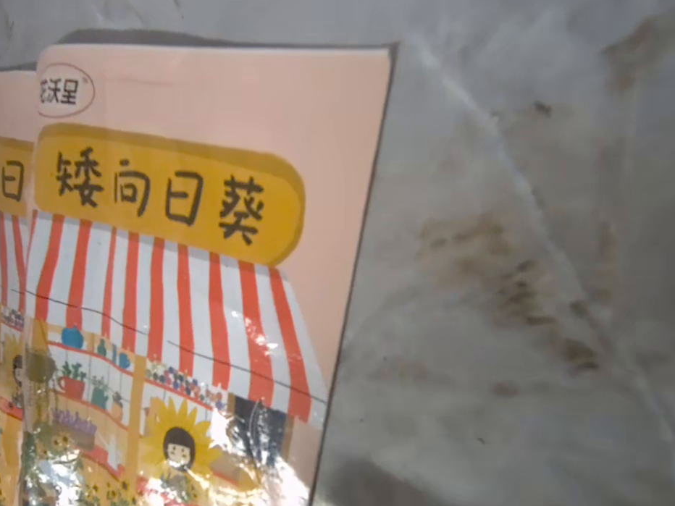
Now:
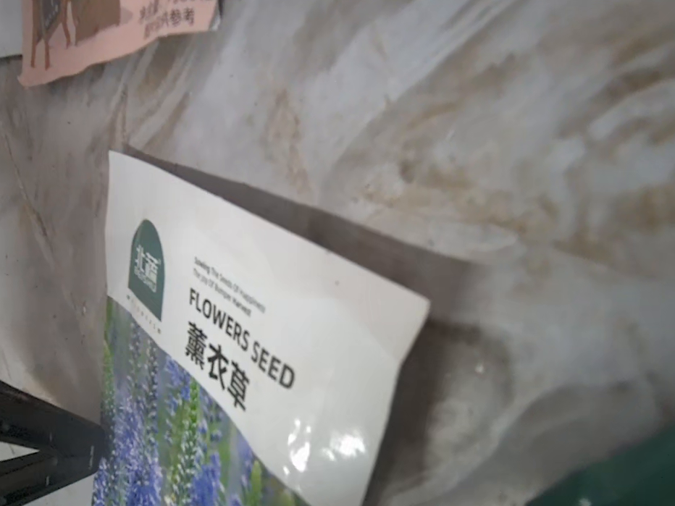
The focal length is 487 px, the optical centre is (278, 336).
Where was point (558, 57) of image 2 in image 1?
out of view
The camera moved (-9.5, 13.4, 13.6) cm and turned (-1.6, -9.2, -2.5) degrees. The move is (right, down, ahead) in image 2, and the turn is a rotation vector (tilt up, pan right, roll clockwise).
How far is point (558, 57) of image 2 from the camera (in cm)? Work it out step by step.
Same point in image 1: out of view, so can't triangulate
Estimated depth ≈ 6.5 cm
